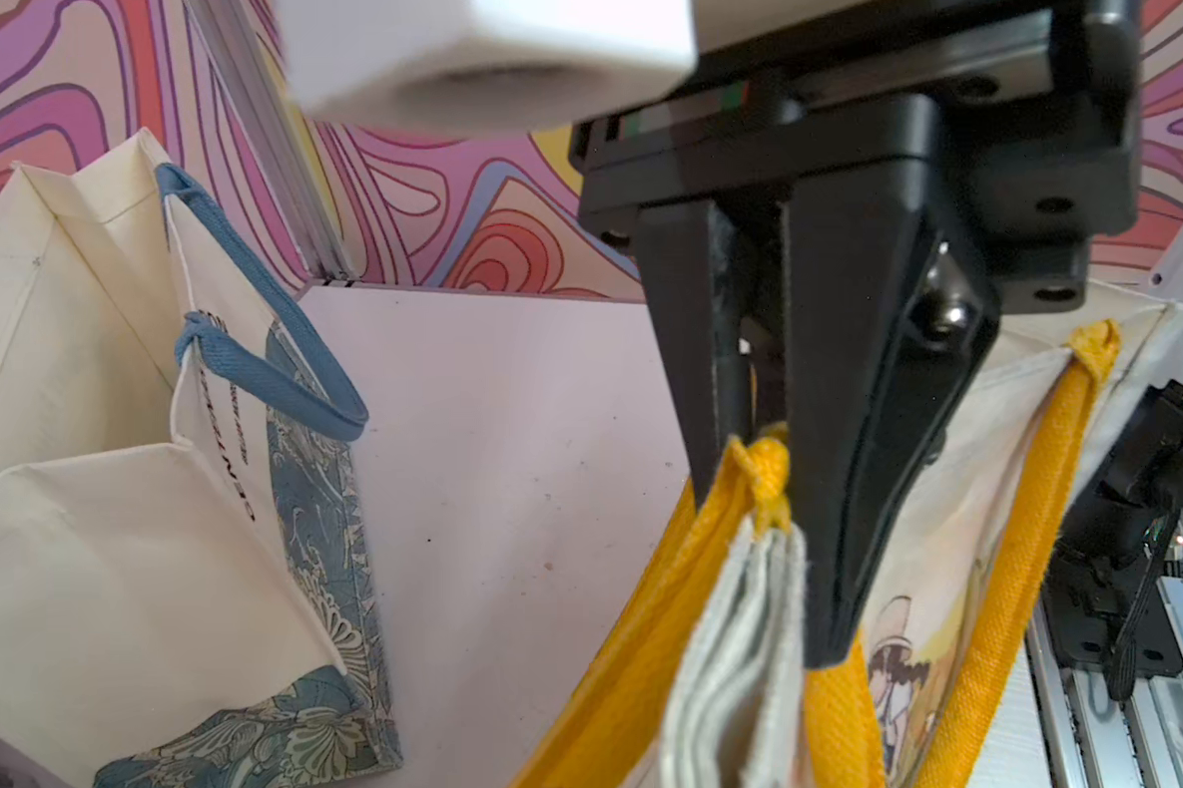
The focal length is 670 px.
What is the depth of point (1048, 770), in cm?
38.6
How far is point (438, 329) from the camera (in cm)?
69.2
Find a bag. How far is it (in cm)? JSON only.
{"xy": [90, 545], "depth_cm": 25.2}
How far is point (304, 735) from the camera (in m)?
0.360
